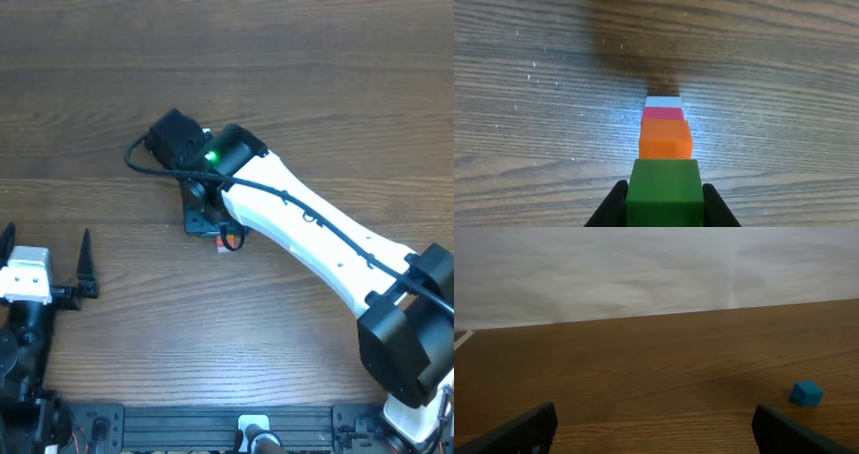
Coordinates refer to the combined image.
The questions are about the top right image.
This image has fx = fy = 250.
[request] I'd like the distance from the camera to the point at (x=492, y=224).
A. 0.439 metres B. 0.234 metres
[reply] B
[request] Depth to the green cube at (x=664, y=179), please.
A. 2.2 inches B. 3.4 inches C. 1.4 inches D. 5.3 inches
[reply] B
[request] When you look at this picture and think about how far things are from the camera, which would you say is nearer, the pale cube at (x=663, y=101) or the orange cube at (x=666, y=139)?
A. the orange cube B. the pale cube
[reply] A
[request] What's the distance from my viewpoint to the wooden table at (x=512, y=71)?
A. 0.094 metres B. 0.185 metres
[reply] B
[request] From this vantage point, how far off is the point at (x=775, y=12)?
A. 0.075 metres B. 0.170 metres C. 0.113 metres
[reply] B
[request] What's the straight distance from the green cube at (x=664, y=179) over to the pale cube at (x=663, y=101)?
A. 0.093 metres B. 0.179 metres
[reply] A
